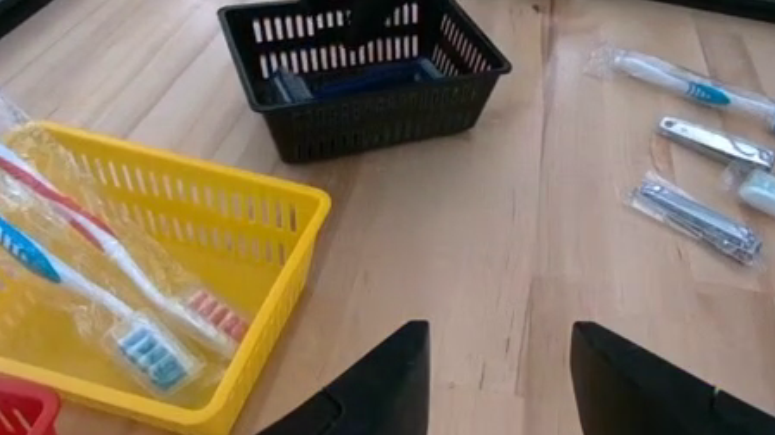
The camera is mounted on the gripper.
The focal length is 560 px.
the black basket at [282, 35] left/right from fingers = 125 mm to the left.
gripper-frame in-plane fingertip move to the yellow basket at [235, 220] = 115 mm to the left, 20 mm down.
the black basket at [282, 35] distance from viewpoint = 369 mm.
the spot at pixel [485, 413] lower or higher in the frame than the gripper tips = Lower.
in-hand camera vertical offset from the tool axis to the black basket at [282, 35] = 66 mm up.
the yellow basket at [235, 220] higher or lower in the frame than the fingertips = Higher.
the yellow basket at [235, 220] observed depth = 267 mm.
